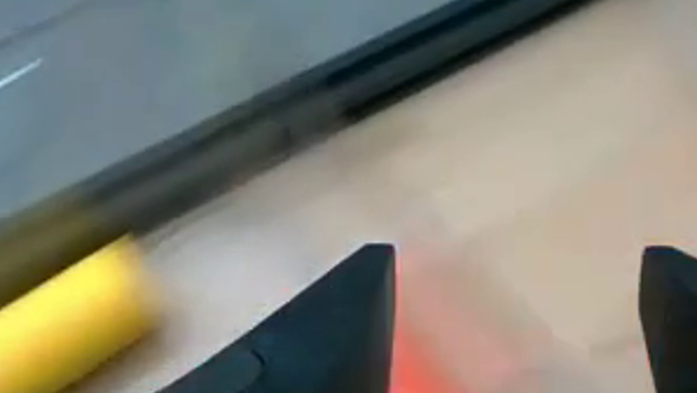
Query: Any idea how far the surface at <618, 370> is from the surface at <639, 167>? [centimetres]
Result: 7.5 centimetres
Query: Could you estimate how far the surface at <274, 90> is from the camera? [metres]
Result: 0.272 metres
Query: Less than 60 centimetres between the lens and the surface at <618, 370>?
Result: yep
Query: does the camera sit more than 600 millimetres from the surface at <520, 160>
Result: nope
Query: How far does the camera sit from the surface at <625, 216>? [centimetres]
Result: 25.7 centimetres
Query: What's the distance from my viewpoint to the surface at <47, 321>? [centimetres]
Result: 22.6 centimetres
